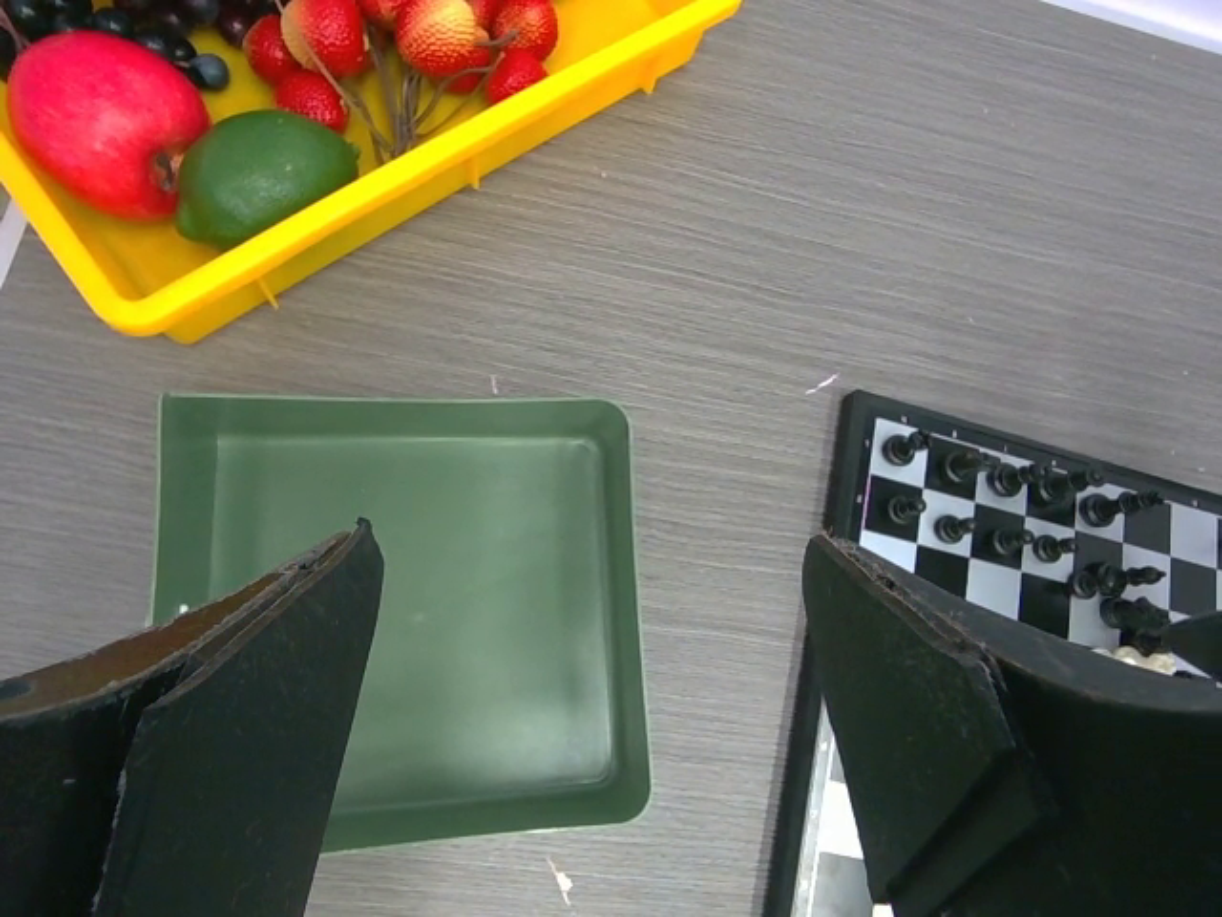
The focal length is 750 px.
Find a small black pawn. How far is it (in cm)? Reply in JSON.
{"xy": [902, 447], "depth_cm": 40.6}
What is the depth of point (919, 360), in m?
0.443
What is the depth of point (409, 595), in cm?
36.1
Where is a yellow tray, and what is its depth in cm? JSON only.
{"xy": [128, 295], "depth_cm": 33.2}
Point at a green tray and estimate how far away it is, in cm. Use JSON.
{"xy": [503, 696], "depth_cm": 35.8}
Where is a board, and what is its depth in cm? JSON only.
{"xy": [816, 879], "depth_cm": 35.0}
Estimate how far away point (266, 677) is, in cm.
9.7
